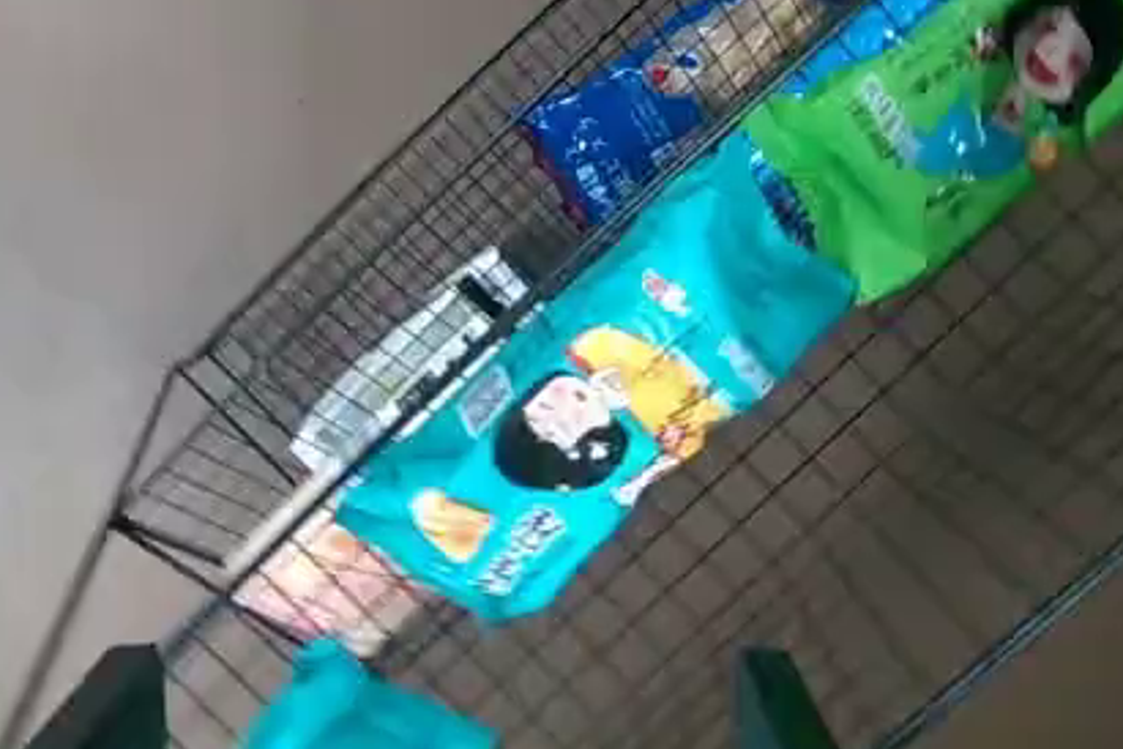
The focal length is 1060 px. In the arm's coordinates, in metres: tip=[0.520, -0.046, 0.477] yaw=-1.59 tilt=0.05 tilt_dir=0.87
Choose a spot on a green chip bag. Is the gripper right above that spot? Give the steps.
Green chip bag: at (1031, 42)
Where the gripper would land: (491, 503)
Gap right in the picture: about 0.115 m
Gap up in the picture: about 0.101 m
Picture right, in the arm's axes = (cos(yaw), sin(yaw)) = (cos(-1.59), sin(-1.59)) = (-0.019, -1.000)
Picture up, in the arm's axes = (-sin(yaw), cos(yaw)) = (1.000, -0.019)
Move = gap right * picture right + gap up * picture up = 0.115 * (-0.019, -1.000) + 0.101 * (1.000, -0.019) = (0.099, -0.117) m
Goal = tip + move = (0.520, -0.046) + (0.099, -0.117) = (0.619, -0.163) m
Distance to move = sqrt(0.099^2 + (-0.117)^2) = 0.153 m
Lined up (within 0.02 m)? 0.153 >= 0.02, so no
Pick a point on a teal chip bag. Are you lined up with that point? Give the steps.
Teal chip bag: at (594, 414)
Where the gripper would land: (491, 503)
Gap right in the picture: about 0.024 m
Gap up in the picture: about 0.020 m
Picture right, in the arm's axes = (cos(yaw), sin(yaw)) = (cos(-1.59), sin(-1.59)) = (-0.019, -1.000)
Picture up, in the arm's axes = (-sin(yaw), cos(yaw)) = (1.000, -0.019)
Move = gap right * picture right + gap up * picture up = 0.024 * (-0.019, -1.000) + 0.020 * (1.000, -0.019) = (0.020, -0.024) m
Goal = tip + move = (0.520, -0.046) + (0.020, -0.024) = (0.540, -0.070) m
Distance to move = sqrt(0.020^2 + (-0.024)^2) = 0.031 m
Lined up (within 0.02 m)? 0.031 >= 0.02, so no
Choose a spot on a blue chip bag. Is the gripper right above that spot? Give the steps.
Blue chip bag: at (689, 86)
Where the gripper would land: (491, 503)
Gap right in the picture: about 0.084 m
Gap up in the picture: about 0.128 m
Picture right, in the arm's axes = (cos(yaw), sin(yaw)) = (cos(-1.59), sin(-1.59)) = (-0.019, -1.000)
Picture up, in the arm's axes = (-sin(yaw), cos(yaw)) = (1.000, -0.019)
Move = gap right * picture right + gap up * picture up = 0.084 * (-0.019, -1.000) + 0.128 * (1.000, -0.019) = (0.126, -0.086) m
Goal = tip + move = (0.520, -0.046) + (0.126, -0.086) = (0.646, -0.132) m
Distance to move = sqrt(0.126^2 + (-0.086)^2) = 0.153 m
Lined up (within 0.02 m)? 0.153 >= 0.02, so no
